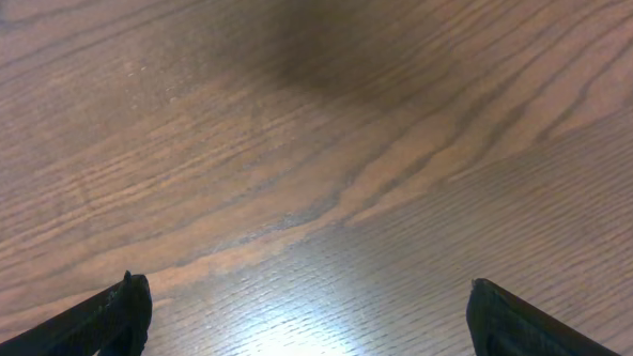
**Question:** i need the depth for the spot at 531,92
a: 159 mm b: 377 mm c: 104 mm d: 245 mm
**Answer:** d

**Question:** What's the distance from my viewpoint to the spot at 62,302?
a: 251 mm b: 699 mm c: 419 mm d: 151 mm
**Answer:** a

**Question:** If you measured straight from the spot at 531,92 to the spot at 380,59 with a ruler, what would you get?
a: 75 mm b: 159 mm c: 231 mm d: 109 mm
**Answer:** d

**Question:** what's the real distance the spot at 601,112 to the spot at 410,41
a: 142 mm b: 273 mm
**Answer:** a

